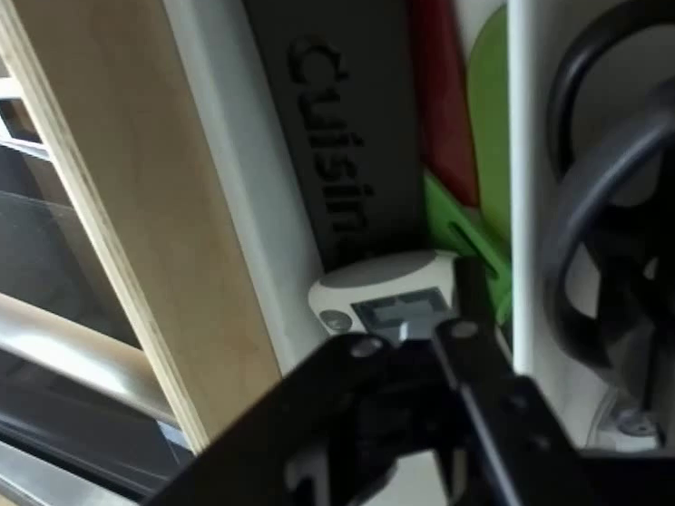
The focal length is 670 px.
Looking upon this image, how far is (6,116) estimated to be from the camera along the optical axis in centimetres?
96.5

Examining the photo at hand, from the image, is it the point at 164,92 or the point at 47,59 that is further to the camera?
the point at 164,92

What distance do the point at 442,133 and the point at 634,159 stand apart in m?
0.084

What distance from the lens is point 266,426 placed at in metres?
0.102

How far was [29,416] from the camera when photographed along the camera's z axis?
0.500m

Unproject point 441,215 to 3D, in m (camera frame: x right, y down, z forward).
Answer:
(0.035, -0.013, 0.222)

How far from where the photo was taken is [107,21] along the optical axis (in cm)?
17.3

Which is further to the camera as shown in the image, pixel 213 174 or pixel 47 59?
pixel 213 174

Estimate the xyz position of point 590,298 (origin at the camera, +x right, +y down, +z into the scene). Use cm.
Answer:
(7.2, 1.3, 18.4)

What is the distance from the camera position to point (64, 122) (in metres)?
0.174

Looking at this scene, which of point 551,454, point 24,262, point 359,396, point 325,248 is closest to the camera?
point 551,454

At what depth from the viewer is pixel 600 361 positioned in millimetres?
170

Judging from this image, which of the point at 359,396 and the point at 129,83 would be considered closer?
the point at 359,396

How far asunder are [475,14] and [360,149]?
0.056 metres

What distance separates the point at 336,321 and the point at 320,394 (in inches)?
5.43

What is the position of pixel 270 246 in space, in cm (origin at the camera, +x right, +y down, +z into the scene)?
(-2.2, -0.2, 23.1)

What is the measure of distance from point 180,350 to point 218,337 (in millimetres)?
15

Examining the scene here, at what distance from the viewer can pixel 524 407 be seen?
0.095 meters

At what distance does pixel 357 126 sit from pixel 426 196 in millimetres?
36

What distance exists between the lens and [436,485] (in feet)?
1.054

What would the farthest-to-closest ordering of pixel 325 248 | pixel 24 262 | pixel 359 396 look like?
pixel 24 262 → pixel 325 248 → pixel 359 396

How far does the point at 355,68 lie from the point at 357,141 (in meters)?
0.026

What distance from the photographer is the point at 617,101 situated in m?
0.147
